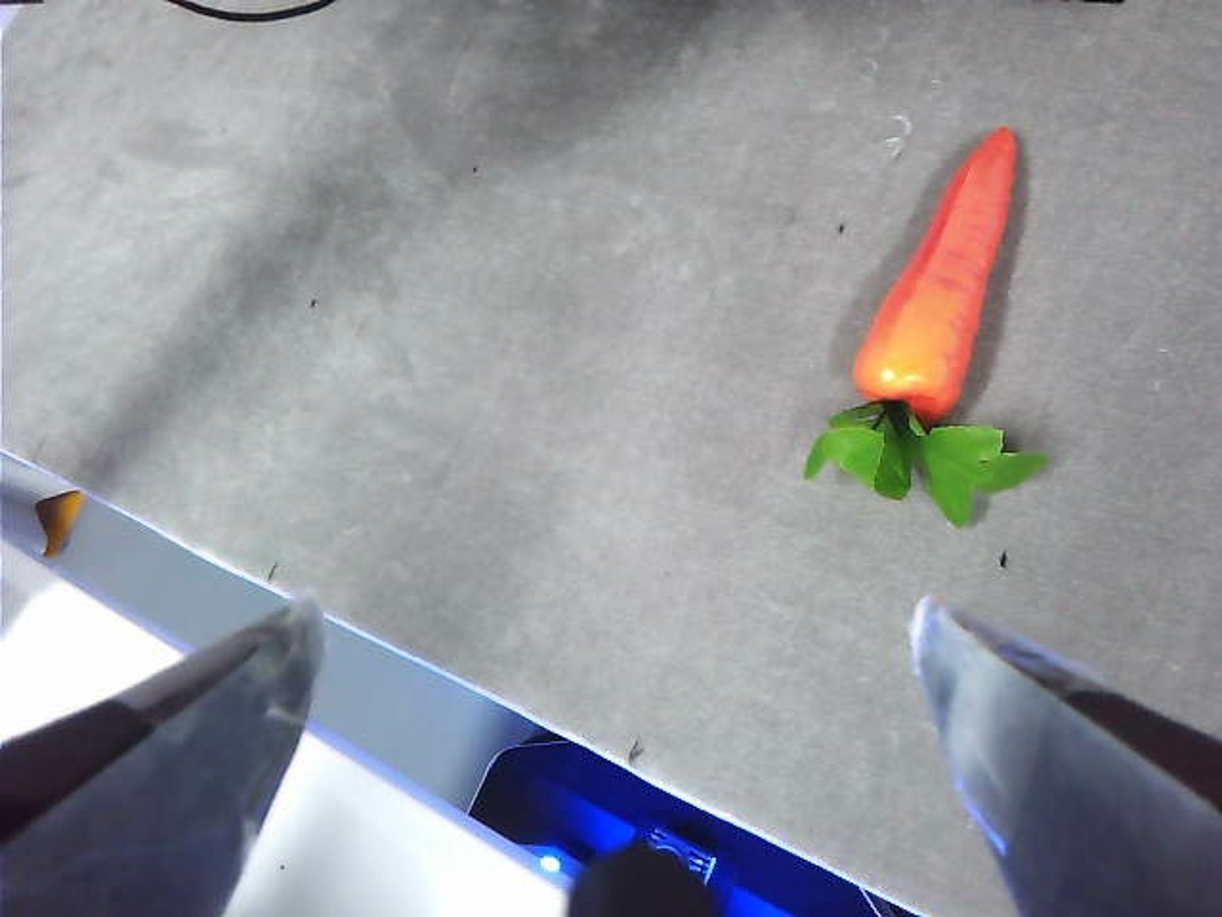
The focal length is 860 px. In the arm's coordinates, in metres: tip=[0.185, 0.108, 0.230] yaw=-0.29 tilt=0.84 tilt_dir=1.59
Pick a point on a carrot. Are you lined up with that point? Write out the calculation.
Carrot: pixel (913, 358)
Spot straight below the gripper: (812, 753)
Gap right in the picture ≈ 0.055 m
Gap up in the picture ≈ 0.137 m
Picture right, in the arm's axes = (cos(yaw), sin(yaw)) = (cos(-0.29), sin(-0.29)) = (0.958, -0.286)
Picture up, in the arm's axes = (-sin(yaw), cos(yaw)) = (0.286, 0.958)
Move = gap right × picture right + gap up × picture up = 0.055 × (0.958, -0.286) + 0.137 × (0.286, 0.958) = (0.092, 0.116) m
Target = tip + move = (0.185, 0.108) + (0.092, 0.116) = (0.277, 0.224) m
Distance to move = √(0.092² + 0.116²) = 0.148 m
Lined up (within 0.02 m)? 0.148 ≥ 0.02, so no
